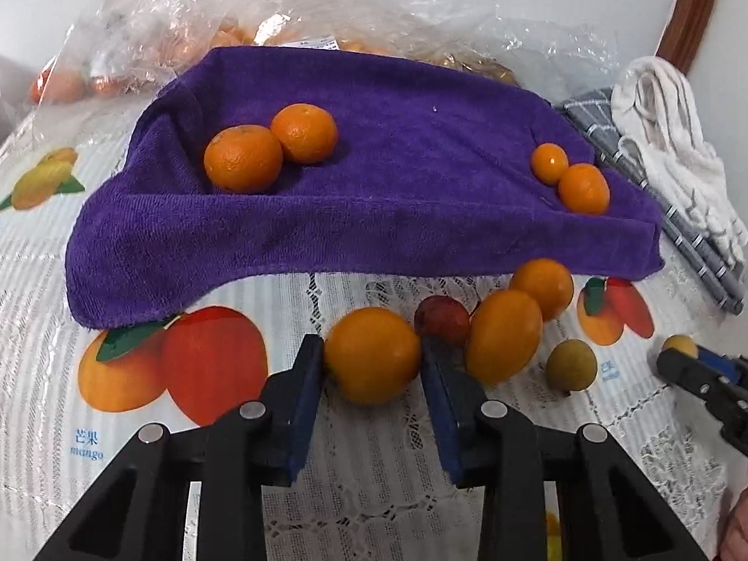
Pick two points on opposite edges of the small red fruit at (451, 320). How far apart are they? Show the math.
Actual span ≈ 2.2 cm
Edges: (417, 309), (470, 327)
Apparent span = √((470 − 417)² + (327 − 309)²) = 56 px
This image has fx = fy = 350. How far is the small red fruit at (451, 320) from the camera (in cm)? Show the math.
Distance from the camera = focal length × actual span / apparent span = 350 × 2.2 / 56 = 13.8 cm
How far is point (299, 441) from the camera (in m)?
0.072
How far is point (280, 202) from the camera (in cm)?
12.4
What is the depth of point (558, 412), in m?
0.128
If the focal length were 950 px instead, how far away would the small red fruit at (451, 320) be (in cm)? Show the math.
Distance from the camera = focal length × actual span / apparent span = 950 × 2.2 / 56 = 37.3 cm
